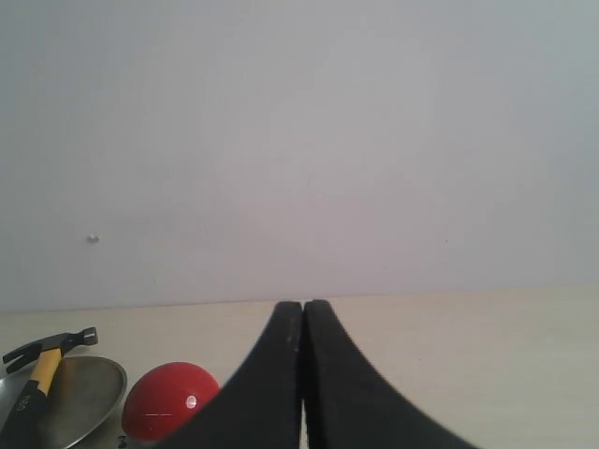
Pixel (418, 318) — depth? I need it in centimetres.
roughly 64.7 centimetres
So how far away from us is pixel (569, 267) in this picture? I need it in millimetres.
roughly 692 millimetres
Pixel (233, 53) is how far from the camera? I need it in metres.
roughly 0.644 metres
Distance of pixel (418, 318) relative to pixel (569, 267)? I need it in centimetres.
roughly 24.7 centimetres
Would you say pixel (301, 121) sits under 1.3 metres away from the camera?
yes
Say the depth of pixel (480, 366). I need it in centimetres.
roughly 53.0 centimetres
